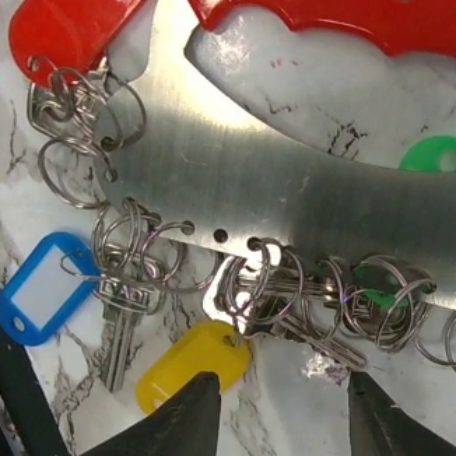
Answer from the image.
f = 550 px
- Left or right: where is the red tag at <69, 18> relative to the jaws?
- left
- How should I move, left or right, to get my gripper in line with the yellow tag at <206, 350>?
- left
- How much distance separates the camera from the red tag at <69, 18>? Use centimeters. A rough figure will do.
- approximately 14 cm
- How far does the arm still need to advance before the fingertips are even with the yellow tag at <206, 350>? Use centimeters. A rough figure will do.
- approximately 2 cm
